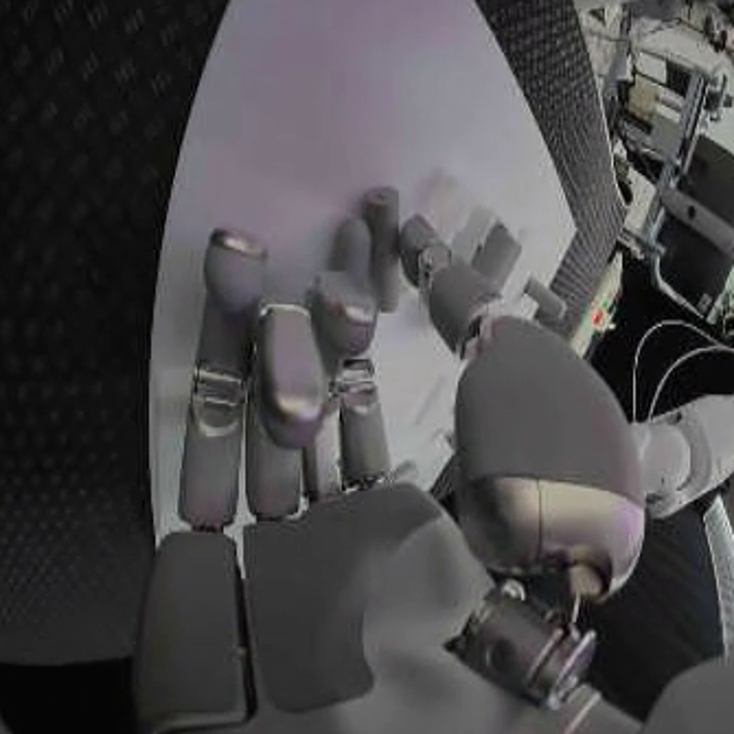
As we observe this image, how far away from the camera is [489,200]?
0.534 ft

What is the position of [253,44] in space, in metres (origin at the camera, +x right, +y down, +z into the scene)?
(-0.037, -0.076, 0.064)

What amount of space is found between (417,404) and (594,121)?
11.62 inches

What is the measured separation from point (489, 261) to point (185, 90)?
0.158 m

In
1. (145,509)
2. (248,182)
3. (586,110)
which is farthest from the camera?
(586,110)

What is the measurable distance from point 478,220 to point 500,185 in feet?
0.083

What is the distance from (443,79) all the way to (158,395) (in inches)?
6.69

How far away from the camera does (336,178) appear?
105 millimetres

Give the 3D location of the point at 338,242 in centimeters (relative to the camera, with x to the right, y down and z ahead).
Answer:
(-1.3, -4.2, 12.1)

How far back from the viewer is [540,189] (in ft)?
0.632

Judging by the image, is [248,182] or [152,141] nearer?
[152,141]

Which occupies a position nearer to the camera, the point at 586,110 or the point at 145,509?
the point at 145,509

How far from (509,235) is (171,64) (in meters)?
0.171

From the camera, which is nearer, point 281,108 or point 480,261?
point 281,108

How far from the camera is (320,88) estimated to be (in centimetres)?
8.2

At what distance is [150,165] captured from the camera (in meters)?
0.070

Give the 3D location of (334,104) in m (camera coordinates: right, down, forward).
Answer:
(-0.013, -0.074, 0.088)

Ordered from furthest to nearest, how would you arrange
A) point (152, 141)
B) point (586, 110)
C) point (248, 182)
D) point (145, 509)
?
1. point (586, 110)
2. point (145, 509)
3. point (248, 182)
4. point (152, 141)

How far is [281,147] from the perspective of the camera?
8.8 cm

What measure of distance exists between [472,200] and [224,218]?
5.28 inches

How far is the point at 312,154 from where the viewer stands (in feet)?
0.311

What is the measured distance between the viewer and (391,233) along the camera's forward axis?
0.122m

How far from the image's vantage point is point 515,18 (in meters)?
0.097
